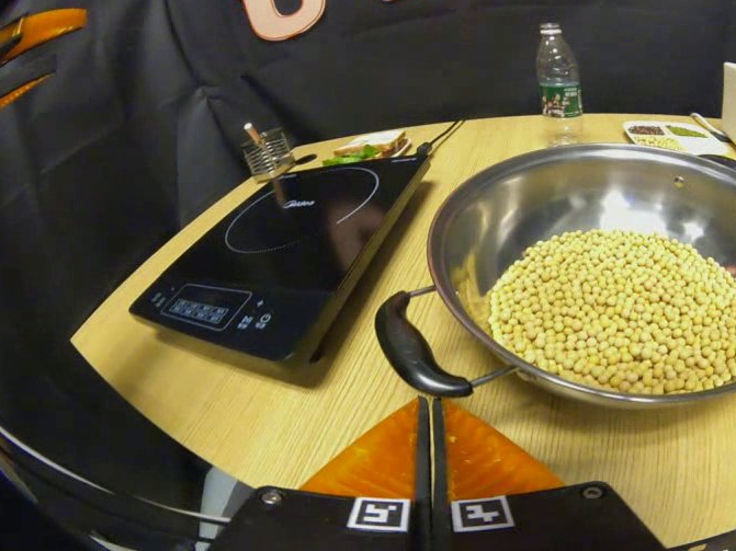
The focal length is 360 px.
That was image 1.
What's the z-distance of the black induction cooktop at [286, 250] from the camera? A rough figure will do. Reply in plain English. Roughly 32 centimetres.
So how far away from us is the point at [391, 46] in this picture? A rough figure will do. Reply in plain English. Approximately 63 centimetres.
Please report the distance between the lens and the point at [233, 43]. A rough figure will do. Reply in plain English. 70 centimetres.
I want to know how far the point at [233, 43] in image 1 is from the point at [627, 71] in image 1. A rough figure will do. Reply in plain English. approx 97 centimetres
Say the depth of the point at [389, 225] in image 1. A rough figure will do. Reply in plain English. Close to 32 centimetres.
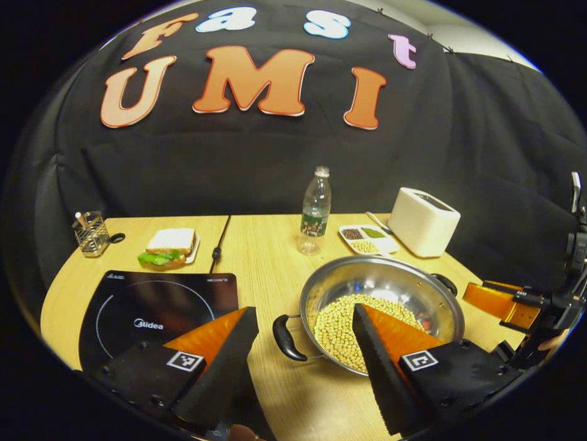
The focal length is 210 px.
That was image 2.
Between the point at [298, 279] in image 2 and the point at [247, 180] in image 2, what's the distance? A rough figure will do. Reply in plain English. About 37 centimetres, straight-line.
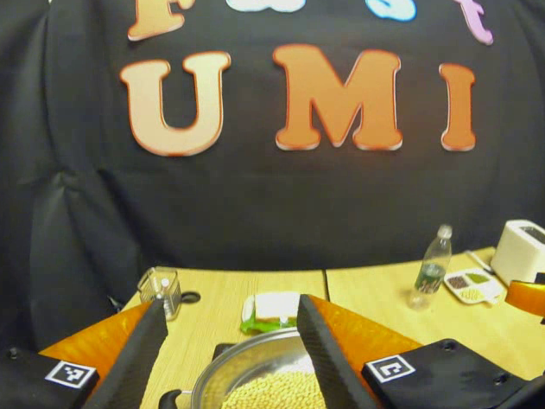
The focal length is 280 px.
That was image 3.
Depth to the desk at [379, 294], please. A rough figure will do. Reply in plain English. Close to 67 centimetres.
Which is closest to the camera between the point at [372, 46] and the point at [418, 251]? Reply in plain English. The point at [372, 46] sits closer.
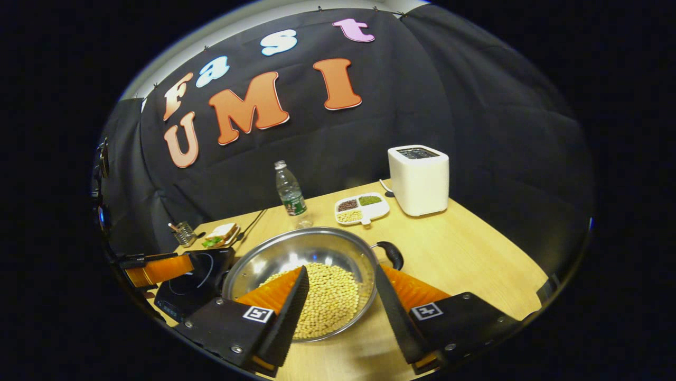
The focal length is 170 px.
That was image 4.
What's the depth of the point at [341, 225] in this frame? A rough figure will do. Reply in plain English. Around 44 centimetres.
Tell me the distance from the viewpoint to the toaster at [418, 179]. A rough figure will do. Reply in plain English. Roughly 33 centimetres from the viewpoint.
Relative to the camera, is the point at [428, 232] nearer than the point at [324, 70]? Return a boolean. true
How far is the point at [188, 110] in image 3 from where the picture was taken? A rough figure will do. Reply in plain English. Maybe 61 centimetres.
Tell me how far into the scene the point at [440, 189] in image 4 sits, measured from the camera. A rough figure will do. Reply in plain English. That's 33 centimetres.
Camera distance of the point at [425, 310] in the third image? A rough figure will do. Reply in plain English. The point at [425, 310] in the third image sits about 55 centimetres away.
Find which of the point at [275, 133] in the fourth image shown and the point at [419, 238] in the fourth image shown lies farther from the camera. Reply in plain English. The point at [275, 133] in the fourth image shown is further away.
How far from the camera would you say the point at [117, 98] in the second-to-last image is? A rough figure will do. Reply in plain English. Somewhere near 58 centimetres.
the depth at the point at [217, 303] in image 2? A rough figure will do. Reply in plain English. Somewhere near 27 centimetres.
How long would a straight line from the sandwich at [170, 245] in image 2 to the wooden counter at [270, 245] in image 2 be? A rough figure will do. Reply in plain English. It comes to 25 centimetres.
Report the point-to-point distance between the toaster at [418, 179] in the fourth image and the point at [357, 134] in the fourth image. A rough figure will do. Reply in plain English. Somewhere around 40 centimetres.
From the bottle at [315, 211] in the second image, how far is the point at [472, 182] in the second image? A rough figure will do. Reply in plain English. roughly 74 centimetres
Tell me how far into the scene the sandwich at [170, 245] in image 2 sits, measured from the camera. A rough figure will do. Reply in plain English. Estimated at 40 centimetres.
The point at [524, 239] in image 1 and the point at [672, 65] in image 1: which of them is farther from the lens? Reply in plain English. It would be the point at [672, 65] in image 1.
